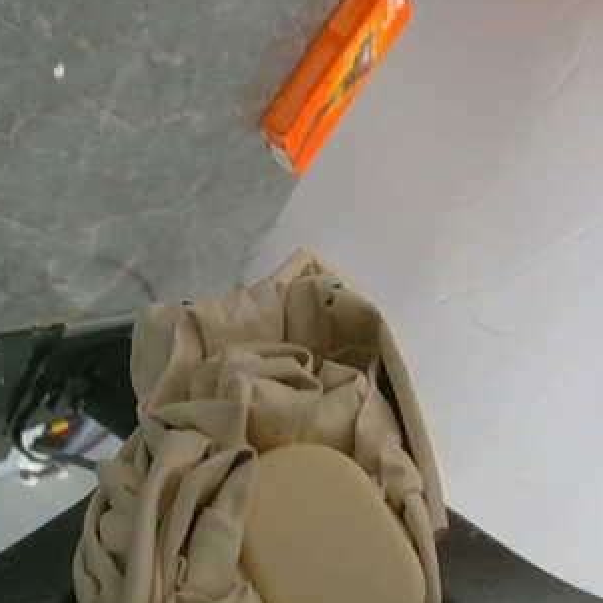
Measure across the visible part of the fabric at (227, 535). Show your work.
Actual span ≈ 4.1 cm
Opposite edges: (82, 538), (439, 532)
Apparent span = √((439 − 82)² + (538 − 532)²) = 357 px
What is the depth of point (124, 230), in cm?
50.6
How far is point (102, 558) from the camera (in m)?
0.085
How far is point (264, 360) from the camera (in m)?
0.103
